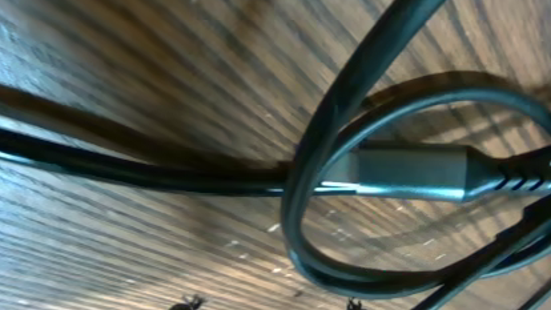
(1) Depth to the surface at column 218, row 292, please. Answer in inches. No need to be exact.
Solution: 5
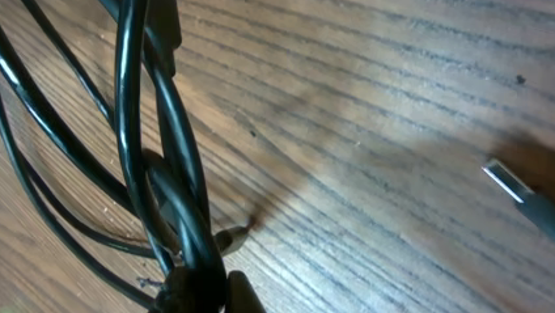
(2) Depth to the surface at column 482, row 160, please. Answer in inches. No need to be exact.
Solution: 5
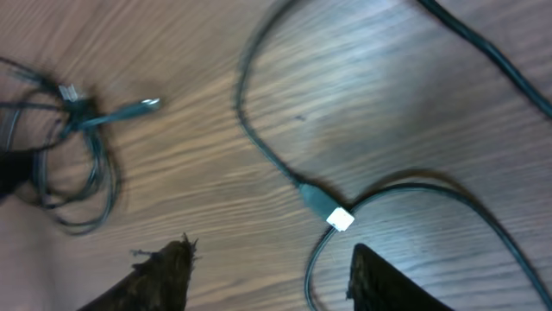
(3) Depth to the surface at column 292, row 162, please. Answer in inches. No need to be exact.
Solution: 8
